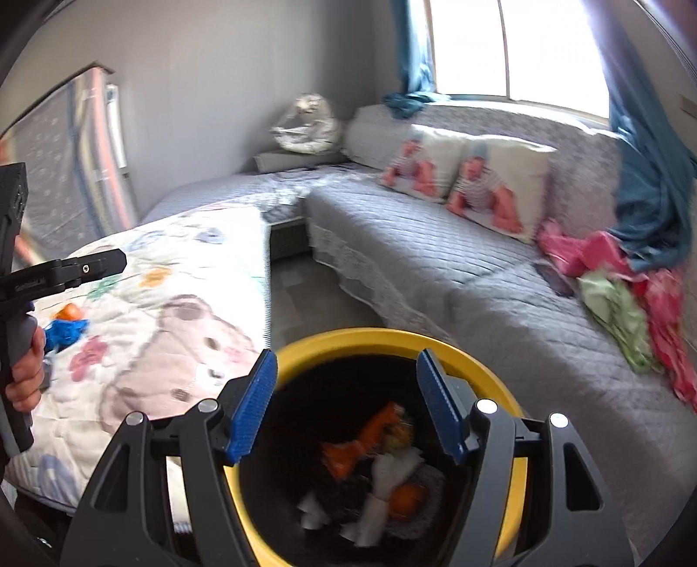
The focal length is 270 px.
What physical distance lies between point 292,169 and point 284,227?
70.1 centimetres

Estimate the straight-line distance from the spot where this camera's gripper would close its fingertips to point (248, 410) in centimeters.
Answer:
6.2

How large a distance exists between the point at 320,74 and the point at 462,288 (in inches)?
88.31

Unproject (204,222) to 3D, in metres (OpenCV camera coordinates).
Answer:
(-0.330, -0.140, 0.537)

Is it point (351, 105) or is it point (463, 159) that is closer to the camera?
point (463, 159)

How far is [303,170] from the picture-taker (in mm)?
1708

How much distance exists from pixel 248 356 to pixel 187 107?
2.180 m

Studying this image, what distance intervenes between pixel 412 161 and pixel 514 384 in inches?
40.36

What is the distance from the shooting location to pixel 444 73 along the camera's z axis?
1449 millimetres

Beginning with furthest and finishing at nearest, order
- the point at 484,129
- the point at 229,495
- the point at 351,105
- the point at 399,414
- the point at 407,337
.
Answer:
the point at 351,105 > the point at 484,129 > the point at 399,414 > the point at 407,337 > the point at 229,495

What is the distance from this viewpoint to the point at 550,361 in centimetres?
34.4

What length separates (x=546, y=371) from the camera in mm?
345

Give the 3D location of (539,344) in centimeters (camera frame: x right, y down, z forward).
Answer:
(33.3, 10.6, 37.2)

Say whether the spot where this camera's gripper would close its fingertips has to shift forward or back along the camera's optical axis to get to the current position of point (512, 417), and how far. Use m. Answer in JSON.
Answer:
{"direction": "back", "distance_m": 0.066}

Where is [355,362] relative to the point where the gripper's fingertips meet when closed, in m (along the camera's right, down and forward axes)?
(0.006, 0.049, 0.153)

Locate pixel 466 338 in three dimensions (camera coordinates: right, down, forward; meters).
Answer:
(0.245, 0.114, 0.511)

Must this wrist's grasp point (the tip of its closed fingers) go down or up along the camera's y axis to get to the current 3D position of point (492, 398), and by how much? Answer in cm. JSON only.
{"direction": "down", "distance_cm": 7.0}

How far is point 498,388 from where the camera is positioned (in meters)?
0.208

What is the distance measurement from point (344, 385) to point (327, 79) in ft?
7.991

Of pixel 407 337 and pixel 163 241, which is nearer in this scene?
pixel 407 337

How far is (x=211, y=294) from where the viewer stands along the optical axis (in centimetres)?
33.4

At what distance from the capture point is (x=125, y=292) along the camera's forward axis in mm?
331

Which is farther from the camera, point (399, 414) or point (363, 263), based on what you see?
point (363, 263)

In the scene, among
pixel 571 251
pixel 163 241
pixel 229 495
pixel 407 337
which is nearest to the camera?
pixel 229 495

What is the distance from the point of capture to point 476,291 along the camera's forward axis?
1.682 ft

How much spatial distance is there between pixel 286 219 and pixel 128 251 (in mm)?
903

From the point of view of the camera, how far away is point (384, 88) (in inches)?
76.34
